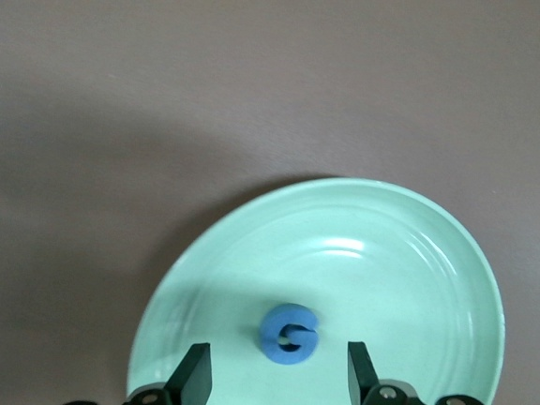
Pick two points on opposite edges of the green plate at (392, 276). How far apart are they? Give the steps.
True span ~ 18.5 cm
Opposite edges: (129, 367), (489, 267)
Apparent span = sqrt((489 - 129)**2 + (367 - 267)**2) = 374 px
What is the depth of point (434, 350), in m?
0.213
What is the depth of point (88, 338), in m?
0.172
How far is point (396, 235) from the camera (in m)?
0.192
